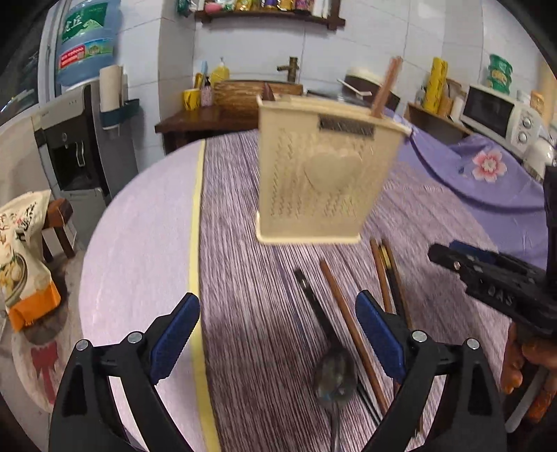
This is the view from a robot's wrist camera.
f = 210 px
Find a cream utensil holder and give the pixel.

(320, 174)

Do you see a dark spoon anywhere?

yep

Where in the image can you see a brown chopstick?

(351, 326)

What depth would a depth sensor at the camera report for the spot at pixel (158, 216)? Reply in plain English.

The spot at pixel (158, 216) appears at a camera distance of 26.6 centimeters.

